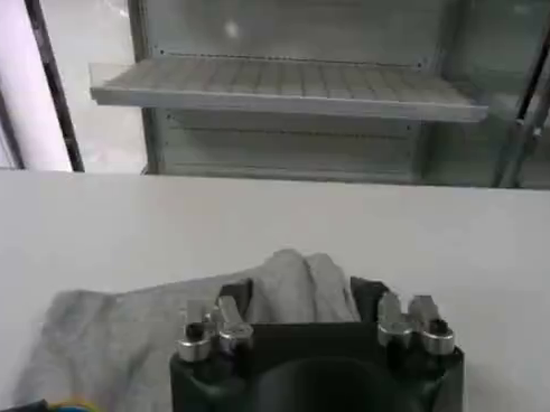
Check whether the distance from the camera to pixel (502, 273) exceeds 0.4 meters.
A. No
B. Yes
A.
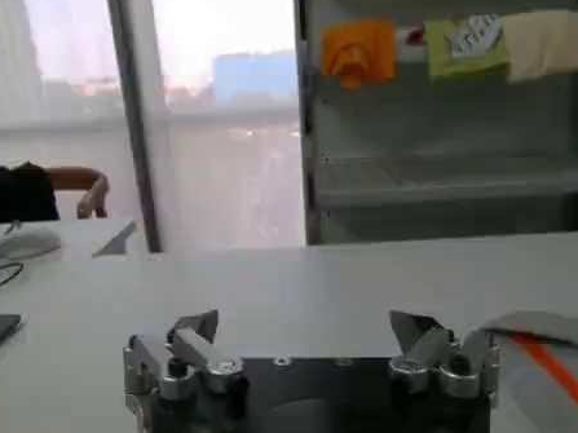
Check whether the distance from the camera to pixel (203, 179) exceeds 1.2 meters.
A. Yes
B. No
A.
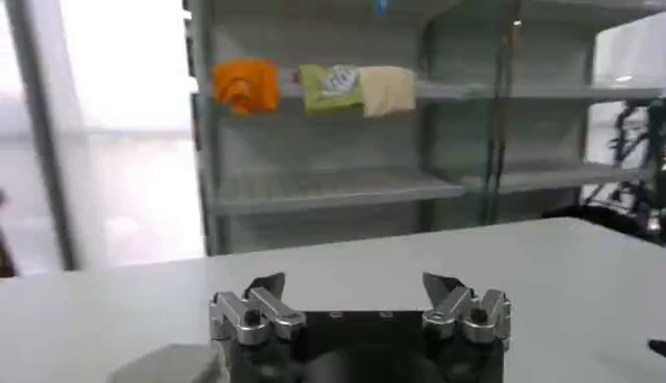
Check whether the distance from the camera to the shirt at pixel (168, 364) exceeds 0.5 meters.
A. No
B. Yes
A.
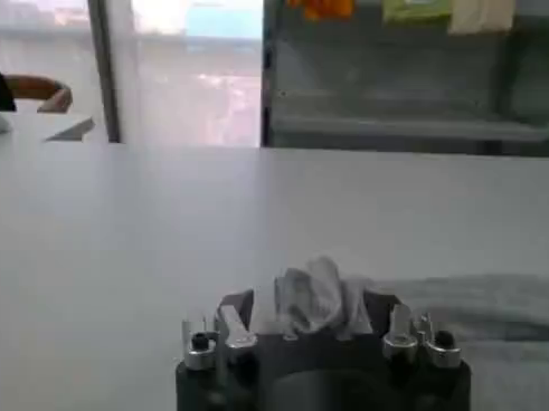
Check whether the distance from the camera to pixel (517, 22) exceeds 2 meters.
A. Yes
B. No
B.
